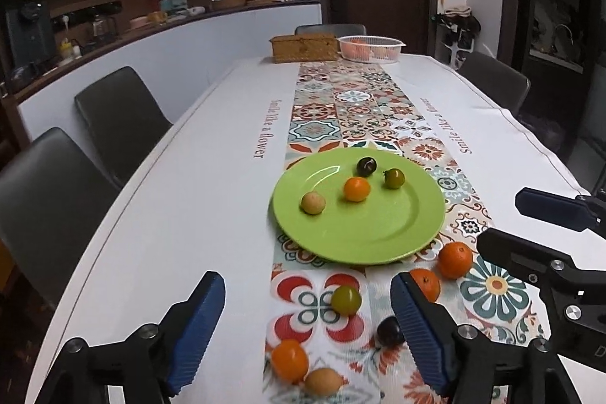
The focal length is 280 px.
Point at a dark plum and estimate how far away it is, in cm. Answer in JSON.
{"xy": [390, 332], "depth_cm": 21.7}
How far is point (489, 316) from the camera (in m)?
0.230
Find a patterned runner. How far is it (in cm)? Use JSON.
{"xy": [356, 106], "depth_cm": 62.6}
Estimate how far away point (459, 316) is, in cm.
23.7
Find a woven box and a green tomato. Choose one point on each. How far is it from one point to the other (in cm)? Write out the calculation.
Woven box: pixel (304, 48), depth ≈ 97.6 cm
Green tomato: pixel (346, 300), depth ≈ 24.5 cm
Difference in the image plane ≈ 68.8 cm
Depth difference = 97.6 − 24.5 = 73.1 cm
Total distance = √(difference in the image plane² + depth difference²) = √(68.8² + 73.1²) = 100.4 cm
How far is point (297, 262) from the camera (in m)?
0.308
